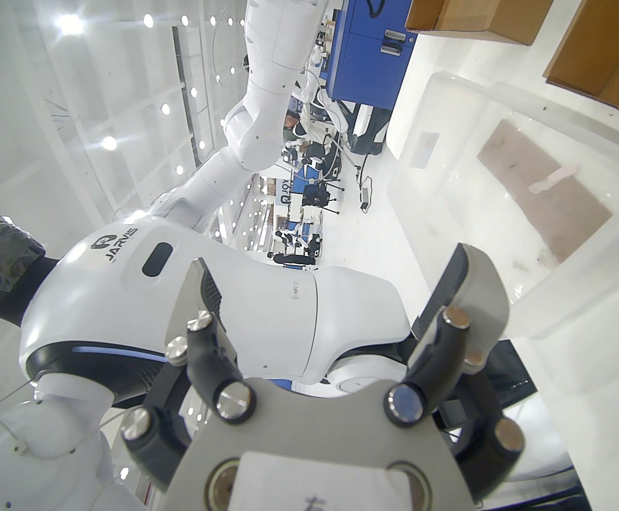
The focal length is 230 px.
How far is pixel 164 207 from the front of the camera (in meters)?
0.496

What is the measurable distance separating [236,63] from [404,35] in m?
6.143

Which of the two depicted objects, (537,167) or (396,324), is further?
(396,324)

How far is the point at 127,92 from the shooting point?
314.8 cm

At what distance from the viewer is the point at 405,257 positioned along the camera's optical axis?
5.547 ft

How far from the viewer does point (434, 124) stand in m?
0.356

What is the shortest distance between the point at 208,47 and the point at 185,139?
2.018m

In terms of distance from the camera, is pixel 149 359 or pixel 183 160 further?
pixel 183 160

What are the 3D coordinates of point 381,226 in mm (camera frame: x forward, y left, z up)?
(2146, -598, 170)

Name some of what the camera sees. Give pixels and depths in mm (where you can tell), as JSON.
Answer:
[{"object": "brown cardboard sheet", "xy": [541, 203], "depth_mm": 247}, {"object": "bin", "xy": [483, 86]}]

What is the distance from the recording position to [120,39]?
9.213 feet

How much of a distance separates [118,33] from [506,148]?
4.740 meters

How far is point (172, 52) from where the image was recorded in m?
3.753

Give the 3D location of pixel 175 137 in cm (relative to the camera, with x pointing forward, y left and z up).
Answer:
(432.7, 276.2, 208.0)

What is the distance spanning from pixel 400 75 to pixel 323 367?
1452 mm

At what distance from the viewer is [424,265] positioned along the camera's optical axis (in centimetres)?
31.8

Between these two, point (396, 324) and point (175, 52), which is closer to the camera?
point (396, 324)

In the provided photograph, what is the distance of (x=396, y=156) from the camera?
0.581 metres
